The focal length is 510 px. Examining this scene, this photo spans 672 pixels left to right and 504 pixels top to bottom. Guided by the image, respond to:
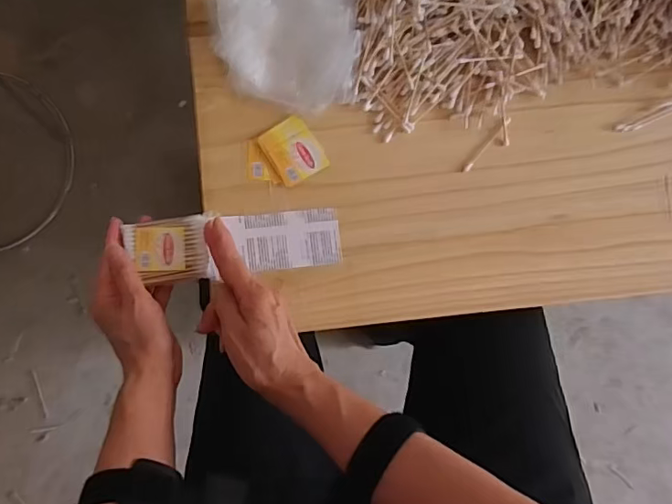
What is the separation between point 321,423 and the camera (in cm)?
36.2

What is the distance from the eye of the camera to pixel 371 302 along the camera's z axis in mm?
500

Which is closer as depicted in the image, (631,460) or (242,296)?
(242,296)

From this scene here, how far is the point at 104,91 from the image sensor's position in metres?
0.892

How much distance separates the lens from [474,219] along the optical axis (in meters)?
0.523

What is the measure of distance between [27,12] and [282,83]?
66.4 centimetres

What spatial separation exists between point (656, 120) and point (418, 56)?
0.249 metres

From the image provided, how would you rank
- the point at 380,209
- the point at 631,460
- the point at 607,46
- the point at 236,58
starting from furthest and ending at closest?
1. the point at 631,460
2. the point at 607,46
3. the point at 380,209
4. the point at 236,58

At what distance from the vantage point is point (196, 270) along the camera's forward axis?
1.420 ft

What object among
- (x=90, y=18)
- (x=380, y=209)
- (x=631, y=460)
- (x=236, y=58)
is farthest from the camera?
(x=631, y=460)

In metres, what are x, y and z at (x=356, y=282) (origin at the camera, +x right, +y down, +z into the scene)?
(0.014, 0.027, 0.493)

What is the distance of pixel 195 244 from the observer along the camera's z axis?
436 mm

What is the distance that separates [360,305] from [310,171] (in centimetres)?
13.6

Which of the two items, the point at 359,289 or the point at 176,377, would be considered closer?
the point at 176,377

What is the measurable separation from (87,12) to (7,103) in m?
0.229

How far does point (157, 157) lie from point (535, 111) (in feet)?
2.177

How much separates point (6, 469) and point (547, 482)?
2.797 ft

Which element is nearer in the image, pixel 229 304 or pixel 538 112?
pixel 229 304

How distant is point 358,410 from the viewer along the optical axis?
1.195 ft

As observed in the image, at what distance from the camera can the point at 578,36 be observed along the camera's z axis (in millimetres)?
539

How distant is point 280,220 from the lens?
475mm

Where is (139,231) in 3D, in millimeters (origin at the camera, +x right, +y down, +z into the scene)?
(-176, -18, 431)

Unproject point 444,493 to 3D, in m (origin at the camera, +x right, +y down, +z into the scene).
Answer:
(0.060, 0.142, 0.324)
